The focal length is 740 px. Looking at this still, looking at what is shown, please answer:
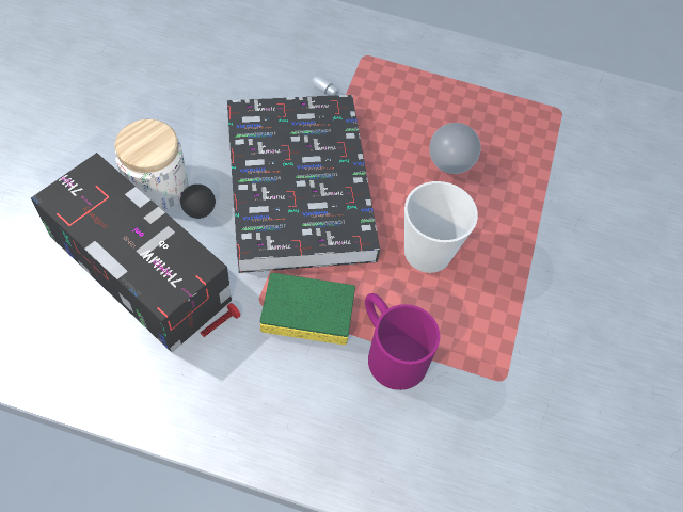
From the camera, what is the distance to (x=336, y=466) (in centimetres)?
78.0

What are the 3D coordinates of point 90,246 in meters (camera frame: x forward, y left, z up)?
(0.801, 0.272, 0.010)

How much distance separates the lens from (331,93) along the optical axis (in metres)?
1.034

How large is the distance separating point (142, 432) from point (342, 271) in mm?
295

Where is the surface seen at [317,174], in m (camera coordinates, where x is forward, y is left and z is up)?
(0.936, 0.030, 0.103)

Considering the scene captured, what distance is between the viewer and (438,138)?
0.950 m

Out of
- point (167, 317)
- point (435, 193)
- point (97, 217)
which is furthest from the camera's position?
point (435, 193)

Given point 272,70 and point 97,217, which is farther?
point 272,70

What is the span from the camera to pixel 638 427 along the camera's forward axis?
2.709 feet

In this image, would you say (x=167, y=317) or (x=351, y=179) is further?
(x=351, y=179)

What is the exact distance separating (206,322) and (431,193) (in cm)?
30.4

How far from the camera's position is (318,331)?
32.59 inches

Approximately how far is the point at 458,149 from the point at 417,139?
95 millimetres

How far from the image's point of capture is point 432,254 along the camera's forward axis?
0.857 metres

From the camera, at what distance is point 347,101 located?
3.289ft

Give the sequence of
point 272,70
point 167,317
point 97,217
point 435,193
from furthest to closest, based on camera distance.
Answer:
point 272,70 > point 435,193 > point 97,217 > point 167,317

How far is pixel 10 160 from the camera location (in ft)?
3.126

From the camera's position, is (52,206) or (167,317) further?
(52,206)

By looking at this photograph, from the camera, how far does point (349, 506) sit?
2.495 ft

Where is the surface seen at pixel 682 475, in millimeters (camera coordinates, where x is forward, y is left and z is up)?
(801, -369, -238)

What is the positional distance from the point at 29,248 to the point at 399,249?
17.69 inches

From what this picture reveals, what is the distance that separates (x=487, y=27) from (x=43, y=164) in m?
1.579

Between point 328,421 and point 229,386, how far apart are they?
0.115 metres
